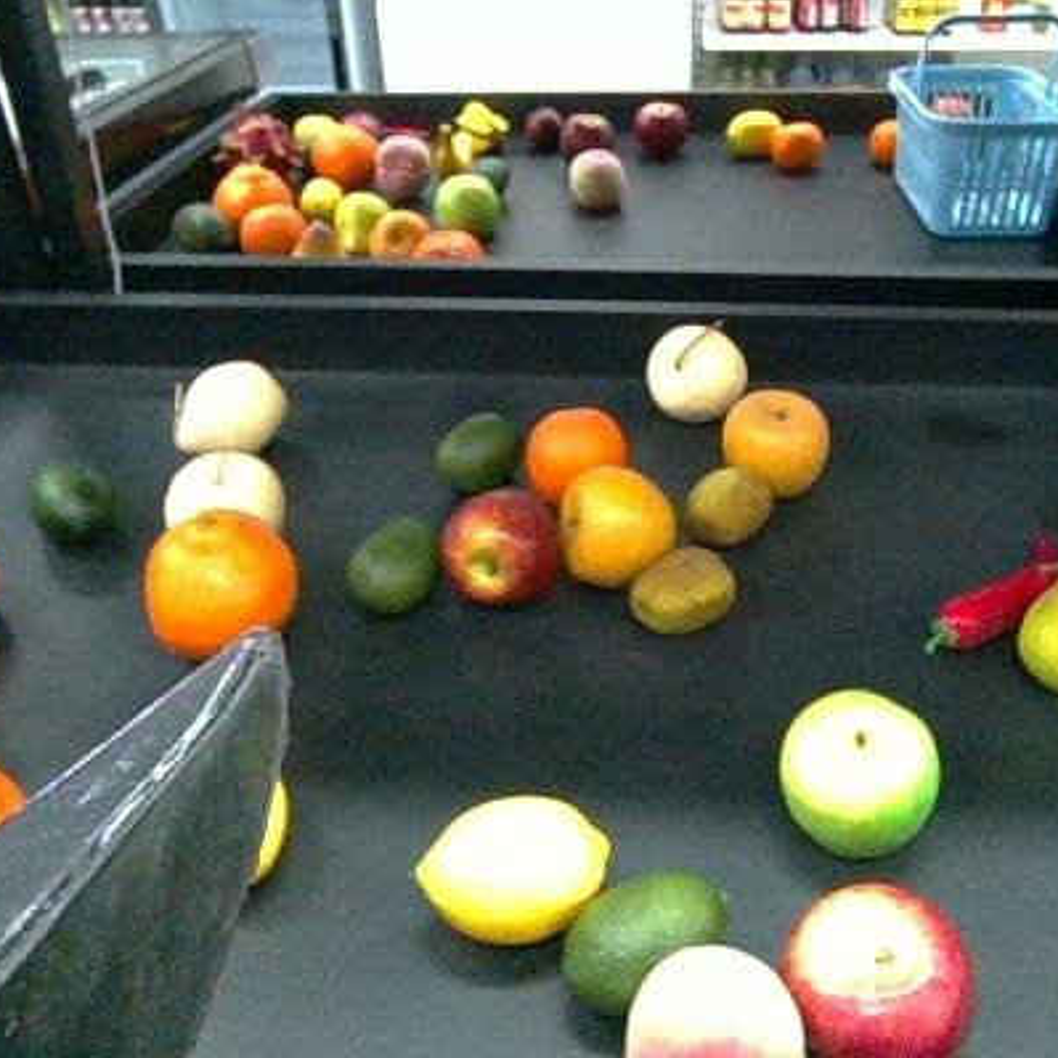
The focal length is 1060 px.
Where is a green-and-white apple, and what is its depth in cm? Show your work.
Pixel: (860, 772)
Opposite edges: (860, 690), (860, 857)
Size in the image = 857 - 690 = 167 px
True size ≈ 8.5 cm
Distance = focal length * true size / size in the image = 1060 * 8.5 / 167 = 54.0 cm
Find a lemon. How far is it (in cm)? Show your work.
Pixel: (515, 868)
Opposite edges: (456, 931), (572, 807)
Size in the image = sqrt((572 - 456)^2 + (931 - 807)^2) = 170 px
True size ≈ 7.9 cm
Distance = focal length * true size / size in the image = 1060 * 7.9 / 170 = 49.3 cm
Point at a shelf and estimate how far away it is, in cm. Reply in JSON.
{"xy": [940, 499], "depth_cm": 84.6}
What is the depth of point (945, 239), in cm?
135.9
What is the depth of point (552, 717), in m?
0.65
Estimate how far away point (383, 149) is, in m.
1.50
